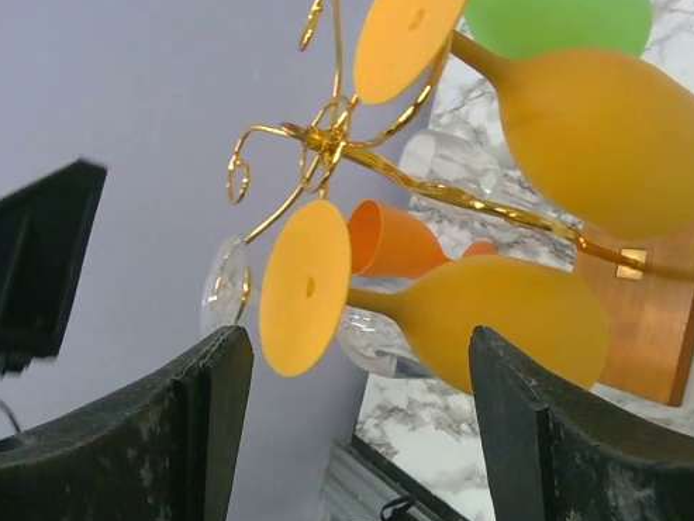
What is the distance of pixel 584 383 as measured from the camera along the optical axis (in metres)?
0.28

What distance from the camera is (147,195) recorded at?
0.71m

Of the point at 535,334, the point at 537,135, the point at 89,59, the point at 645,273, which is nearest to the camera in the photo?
the point at 537,135

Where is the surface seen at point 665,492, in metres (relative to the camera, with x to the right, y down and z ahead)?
(0.027, 0.020, 0.044)

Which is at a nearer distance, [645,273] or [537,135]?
[537,135]

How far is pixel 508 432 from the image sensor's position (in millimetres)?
101

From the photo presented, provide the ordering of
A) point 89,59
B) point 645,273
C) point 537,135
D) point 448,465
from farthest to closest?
point 89,59, point 448,465, point 645,273, point 537,135

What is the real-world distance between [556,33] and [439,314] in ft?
0.56

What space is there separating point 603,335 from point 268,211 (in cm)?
56.5

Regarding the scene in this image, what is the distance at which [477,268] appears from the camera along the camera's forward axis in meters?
0.28

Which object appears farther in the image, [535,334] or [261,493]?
[261,493]

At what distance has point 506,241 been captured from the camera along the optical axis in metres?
0.63

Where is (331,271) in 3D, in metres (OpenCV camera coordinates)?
(-0.006, 0.004, 0.220)

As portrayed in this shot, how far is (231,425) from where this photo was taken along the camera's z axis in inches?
5.14

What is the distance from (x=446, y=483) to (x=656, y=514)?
2.056 feet

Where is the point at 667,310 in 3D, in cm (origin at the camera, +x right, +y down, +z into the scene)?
(25.4, 4.0, 41.9)

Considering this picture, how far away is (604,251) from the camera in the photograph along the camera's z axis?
0.43 meters

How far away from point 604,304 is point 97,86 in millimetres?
617

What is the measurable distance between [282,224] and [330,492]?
41.1 centimetres

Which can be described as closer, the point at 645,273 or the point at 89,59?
the point at 645,273

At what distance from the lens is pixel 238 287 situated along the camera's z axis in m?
0.32

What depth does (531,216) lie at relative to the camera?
370 millimetres

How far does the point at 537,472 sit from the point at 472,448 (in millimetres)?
560
